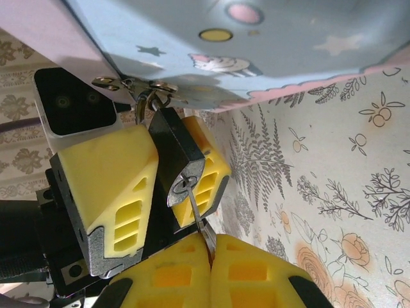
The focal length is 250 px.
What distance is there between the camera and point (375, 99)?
0.10m

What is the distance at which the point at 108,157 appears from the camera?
0.09 metres

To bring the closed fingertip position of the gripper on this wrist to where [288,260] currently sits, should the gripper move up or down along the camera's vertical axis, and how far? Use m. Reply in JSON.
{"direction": "down", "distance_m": 0.052}

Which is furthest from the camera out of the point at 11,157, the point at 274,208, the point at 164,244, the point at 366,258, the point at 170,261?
the point at 11,157

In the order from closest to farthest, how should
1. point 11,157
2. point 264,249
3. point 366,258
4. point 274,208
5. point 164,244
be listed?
1. point 366,258
2. point 164,244
3. point 274,208
4. point 264,249
5. point 11,157

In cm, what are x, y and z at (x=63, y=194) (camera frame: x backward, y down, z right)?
(-10.2, 1.7, -5.9)

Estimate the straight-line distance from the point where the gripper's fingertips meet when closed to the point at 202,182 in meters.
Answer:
0.03

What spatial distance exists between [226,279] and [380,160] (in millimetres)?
81

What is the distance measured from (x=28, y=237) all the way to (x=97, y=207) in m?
0.14

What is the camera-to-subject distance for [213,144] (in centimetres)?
10.2

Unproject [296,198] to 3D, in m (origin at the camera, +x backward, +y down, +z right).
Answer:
(-0.173, 0.031, 0.062)

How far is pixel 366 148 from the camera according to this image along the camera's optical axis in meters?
0.11

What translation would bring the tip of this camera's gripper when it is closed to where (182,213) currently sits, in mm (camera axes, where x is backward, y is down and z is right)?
(-29, -7, -13)

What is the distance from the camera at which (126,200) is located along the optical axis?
89 millimetres

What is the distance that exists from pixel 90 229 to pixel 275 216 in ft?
0.54

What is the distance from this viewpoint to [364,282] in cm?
12.3

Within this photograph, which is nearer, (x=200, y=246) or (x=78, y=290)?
(x=200, y=246)

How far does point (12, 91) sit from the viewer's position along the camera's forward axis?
2.088ft

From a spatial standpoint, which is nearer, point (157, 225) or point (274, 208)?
point (157, 225)

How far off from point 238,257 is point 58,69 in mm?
145

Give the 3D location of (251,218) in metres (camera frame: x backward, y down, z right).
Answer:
(-0.278, 0.072, 0.050)

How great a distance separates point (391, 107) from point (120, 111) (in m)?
0.15

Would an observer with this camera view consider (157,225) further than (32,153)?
No

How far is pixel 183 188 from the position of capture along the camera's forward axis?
0.10m

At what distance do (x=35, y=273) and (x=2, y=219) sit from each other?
0.06m

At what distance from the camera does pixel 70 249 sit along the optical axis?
133 millimetres

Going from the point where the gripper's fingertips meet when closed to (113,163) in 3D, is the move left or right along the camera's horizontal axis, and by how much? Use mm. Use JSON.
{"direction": "left", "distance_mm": 34}
